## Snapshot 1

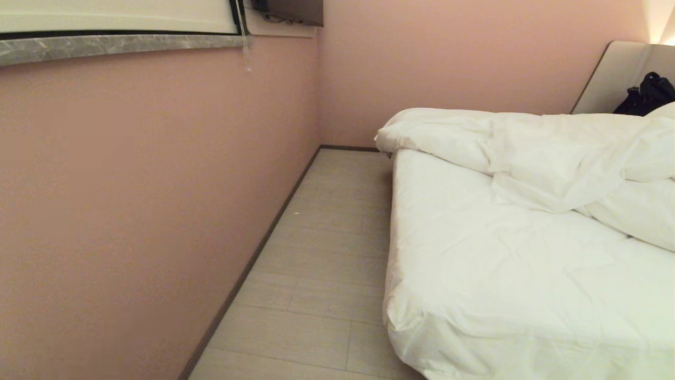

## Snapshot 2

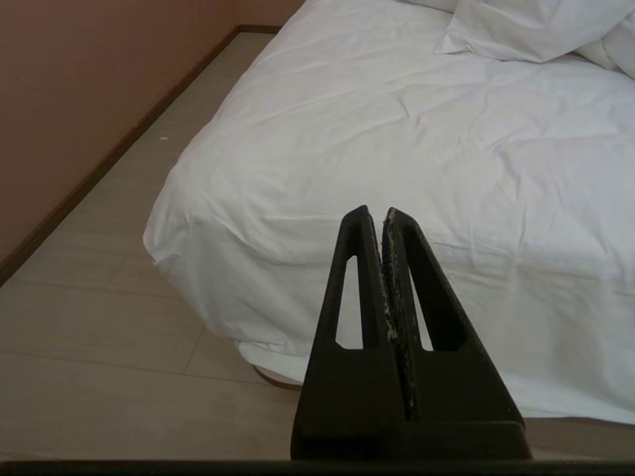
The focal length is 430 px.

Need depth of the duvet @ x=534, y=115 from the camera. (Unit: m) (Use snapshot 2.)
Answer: 0.540 m.
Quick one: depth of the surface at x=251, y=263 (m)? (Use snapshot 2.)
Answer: 0.501 m.
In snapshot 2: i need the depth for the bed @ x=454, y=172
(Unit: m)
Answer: 0.456 m.
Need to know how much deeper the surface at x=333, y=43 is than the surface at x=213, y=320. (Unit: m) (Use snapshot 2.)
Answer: 0.151 m.
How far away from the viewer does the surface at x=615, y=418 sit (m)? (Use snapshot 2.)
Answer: 0.487 m.
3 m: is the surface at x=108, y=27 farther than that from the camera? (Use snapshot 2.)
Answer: No.
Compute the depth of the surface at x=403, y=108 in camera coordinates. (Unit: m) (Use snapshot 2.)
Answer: 0.559 m.
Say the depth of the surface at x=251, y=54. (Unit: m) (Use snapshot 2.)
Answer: 2.212 m.
